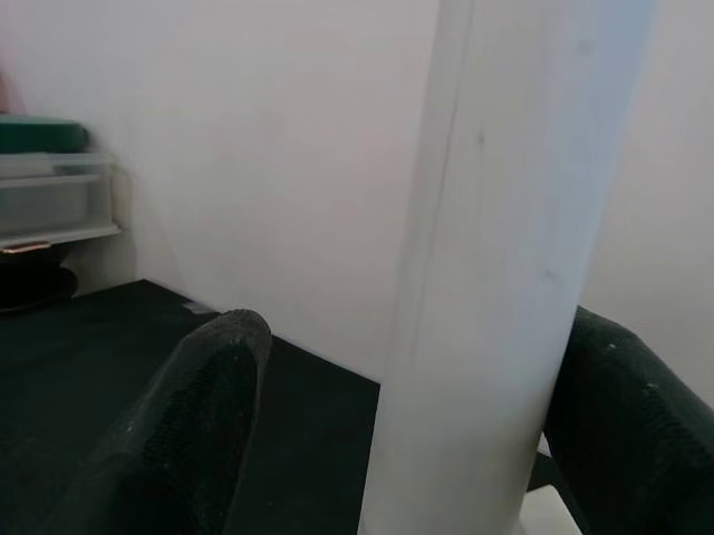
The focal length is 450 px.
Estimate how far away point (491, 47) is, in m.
0.062
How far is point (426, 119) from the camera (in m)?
0.071
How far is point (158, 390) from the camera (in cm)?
6.7
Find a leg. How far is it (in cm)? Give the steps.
Location: (502, 255)
Opposite edges: (405, 251), (583, 279)
Span in pixels = √((583 − 405)² + (279 − 251)²) = 180 px
True span ≈ 2.9 cm
Distance from the camera = focal length × true span / span in pixels = 450 × 2.9 / 180 = 7.2 cm
